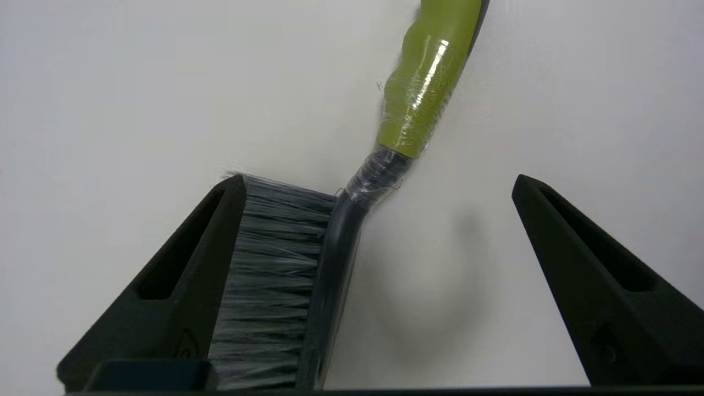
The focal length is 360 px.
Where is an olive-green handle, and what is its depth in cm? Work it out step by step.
Pixel: (421, 81)
Edge pixels: (400, 61), (456, 83)
Size in the image = sqrt((456 - 400)^2 + (83 - 61)^2) = 60 px
True size ≈ 2.6 cm
Distance = focal length * true size / size in the image = 360 * 2.6 / 60 = 15.6 cm
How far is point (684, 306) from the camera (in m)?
0.070
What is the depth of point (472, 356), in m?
0.209
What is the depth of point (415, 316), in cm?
20.9
